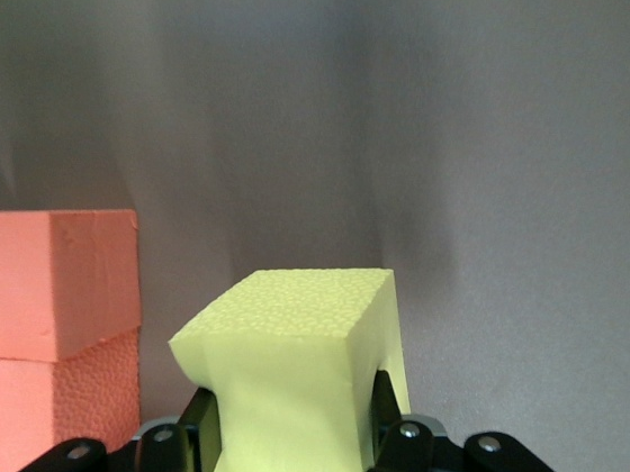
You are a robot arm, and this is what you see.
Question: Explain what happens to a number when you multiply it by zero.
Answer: The result is always zero.

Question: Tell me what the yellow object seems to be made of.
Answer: Foam

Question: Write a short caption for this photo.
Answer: Robot gripper holding a foam block

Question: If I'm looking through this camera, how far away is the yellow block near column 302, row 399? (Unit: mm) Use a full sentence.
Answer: The yellow block near column 302, row 399 lies at roughly 121 mm from the camera.

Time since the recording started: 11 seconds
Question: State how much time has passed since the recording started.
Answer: 11 seconds

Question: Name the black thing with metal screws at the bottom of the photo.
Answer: A gripper

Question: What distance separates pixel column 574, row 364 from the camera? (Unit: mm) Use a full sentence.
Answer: From the viewpoint of this photo, pixel column 574, row 364 is 191 mm away.

